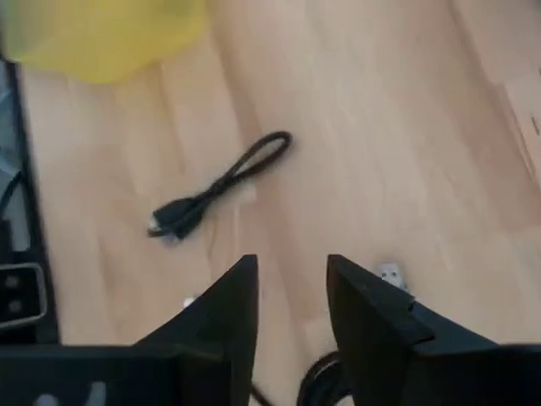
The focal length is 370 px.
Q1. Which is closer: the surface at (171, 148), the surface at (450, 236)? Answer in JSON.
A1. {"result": "surface at (450, 236)"}

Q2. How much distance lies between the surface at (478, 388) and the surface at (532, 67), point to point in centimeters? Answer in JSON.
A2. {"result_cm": 19.4}

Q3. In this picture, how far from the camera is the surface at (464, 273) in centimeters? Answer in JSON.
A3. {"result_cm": 18.6}

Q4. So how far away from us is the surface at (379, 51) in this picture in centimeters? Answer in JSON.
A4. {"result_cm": 21.1}

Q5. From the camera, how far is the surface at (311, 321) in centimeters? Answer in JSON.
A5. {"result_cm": 21.2}

